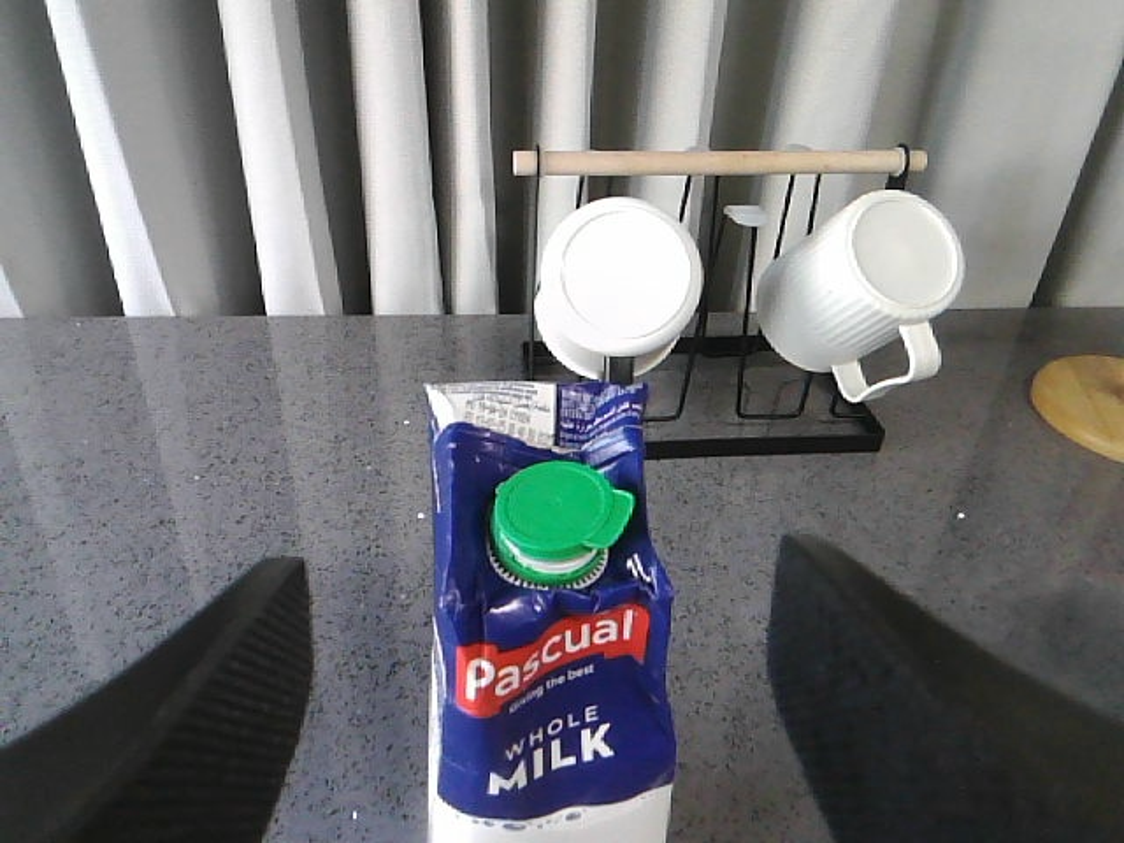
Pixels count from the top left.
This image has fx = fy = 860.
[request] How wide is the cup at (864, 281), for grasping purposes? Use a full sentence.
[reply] Measured across, the cup at (864, 281) comes to 11.4cm.
